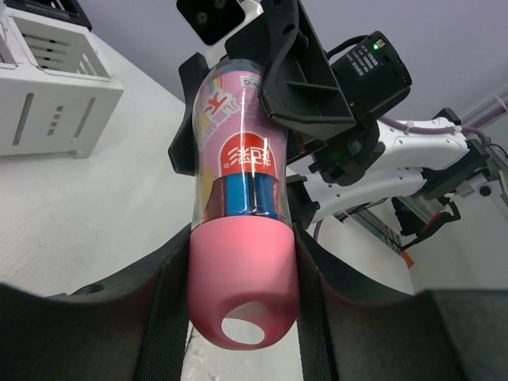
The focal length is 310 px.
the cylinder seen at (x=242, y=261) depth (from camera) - 10.5 cm
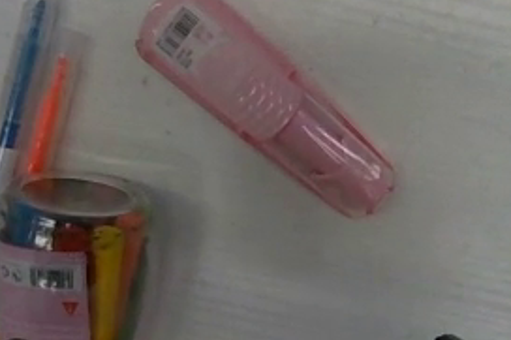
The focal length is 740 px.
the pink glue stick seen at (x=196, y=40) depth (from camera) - 20.3 cm
